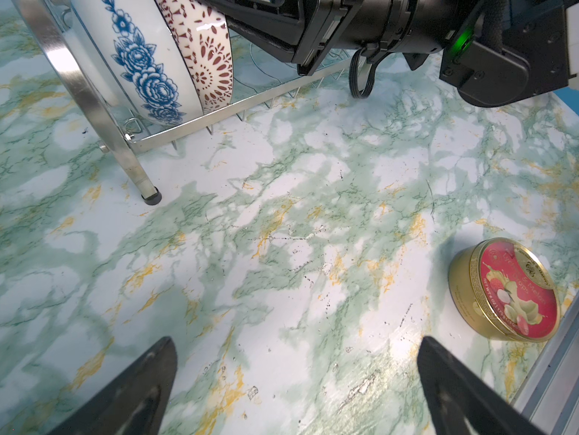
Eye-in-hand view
For it to be horizontally centred in the picture, the dish rack at (119,137) would have to travel to the right.
In this shot, the vertical image direction of the bowl at (136,45) with respect to the dish rack at (119,137) is up.
Best lateral move for the gripper to line up with the bowl at (136,45): left.
